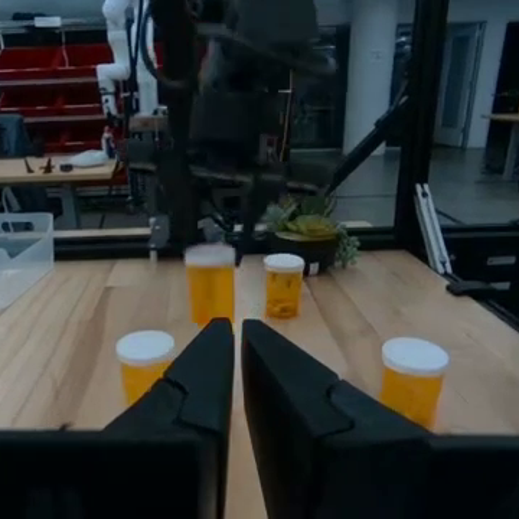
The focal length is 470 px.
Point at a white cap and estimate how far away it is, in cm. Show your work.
Position in the image: (417, 358)
Edge pixels: (382, 356), (449, 356)
Apparent size = 449 - 382 = 67 px
Physical size ≈ 4.7 cm
Depth = focal length × physical size / apparent size = 470 × 4.7 / 67 = 33.0 cm
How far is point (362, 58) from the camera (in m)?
4.477
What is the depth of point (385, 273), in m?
0.666
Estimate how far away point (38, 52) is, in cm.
347.5
